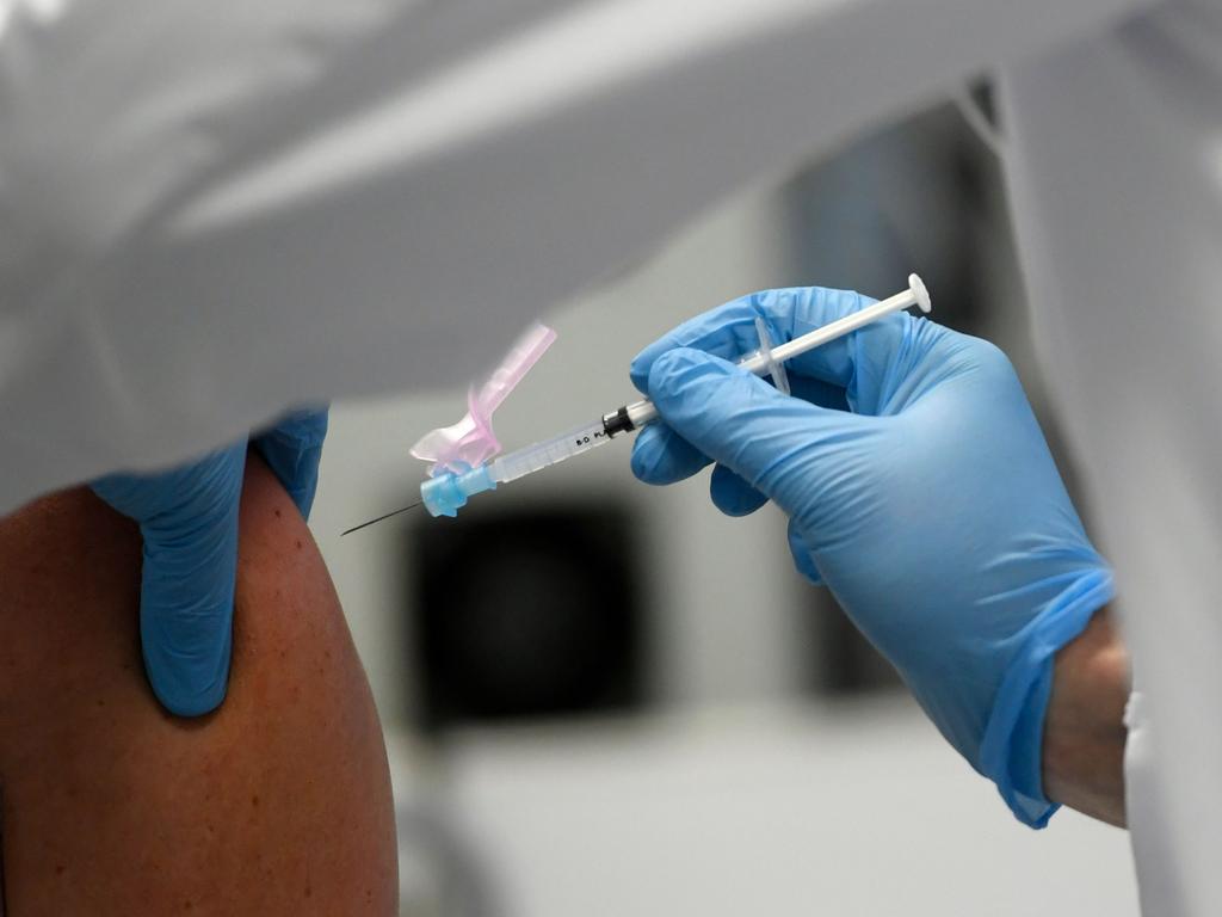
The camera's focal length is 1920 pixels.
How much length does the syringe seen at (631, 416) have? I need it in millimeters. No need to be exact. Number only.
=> 153
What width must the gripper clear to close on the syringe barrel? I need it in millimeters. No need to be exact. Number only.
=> 6
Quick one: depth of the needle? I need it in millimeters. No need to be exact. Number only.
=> 479
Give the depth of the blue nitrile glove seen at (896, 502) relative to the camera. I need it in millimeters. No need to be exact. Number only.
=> 410
